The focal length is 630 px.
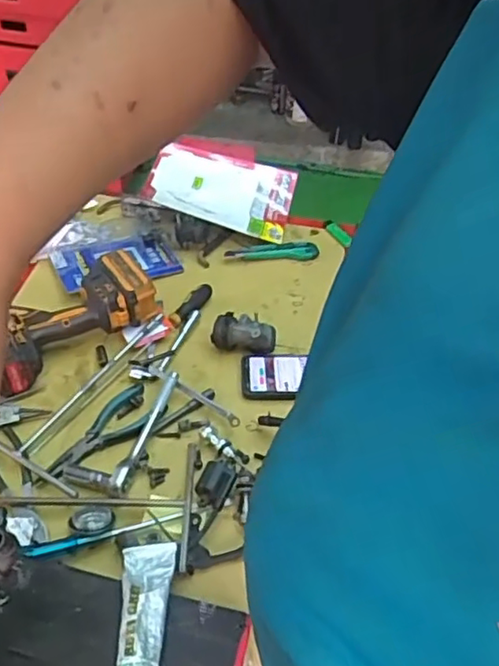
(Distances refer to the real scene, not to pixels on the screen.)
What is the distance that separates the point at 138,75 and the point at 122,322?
0.648 m

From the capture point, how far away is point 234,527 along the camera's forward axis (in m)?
0.762

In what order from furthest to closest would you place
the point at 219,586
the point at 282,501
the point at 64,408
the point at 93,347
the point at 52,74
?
the point at 93,347
the point at 64,408
the point at 219,586
the point at 282,501
the point at 52,74

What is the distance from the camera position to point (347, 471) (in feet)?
1.067

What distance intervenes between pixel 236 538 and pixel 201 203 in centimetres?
64.5

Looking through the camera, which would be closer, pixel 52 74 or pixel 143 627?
pixel 52 74

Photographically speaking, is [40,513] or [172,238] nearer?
[40,513]

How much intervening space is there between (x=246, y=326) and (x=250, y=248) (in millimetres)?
251

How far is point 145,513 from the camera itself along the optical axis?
2.484 feet

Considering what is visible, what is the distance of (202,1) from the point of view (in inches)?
13.27

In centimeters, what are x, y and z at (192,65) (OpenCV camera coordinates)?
(-3.1, -14.6, 34.4)

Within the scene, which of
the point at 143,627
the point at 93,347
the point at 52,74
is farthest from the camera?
the point at 93,347

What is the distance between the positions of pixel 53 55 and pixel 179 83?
0.219 feet

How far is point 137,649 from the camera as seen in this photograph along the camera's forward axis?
1.581 ft

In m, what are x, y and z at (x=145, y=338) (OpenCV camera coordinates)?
(-0.159, 0.008, 0.958)

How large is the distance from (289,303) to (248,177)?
32.0 cm

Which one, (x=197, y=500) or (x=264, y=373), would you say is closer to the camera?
(x=197, y=500)

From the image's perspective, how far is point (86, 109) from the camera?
1.051 feet

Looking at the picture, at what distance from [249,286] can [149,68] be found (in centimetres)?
77.2

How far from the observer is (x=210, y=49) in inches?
13.59

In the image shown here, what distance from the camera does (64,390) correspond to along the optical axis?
88.1 cm

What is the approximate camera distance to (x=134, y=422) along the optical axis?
2.820 feet

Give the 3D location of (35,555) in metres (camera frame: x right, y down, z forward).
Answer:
(-0.237, 0.246, 0.696)
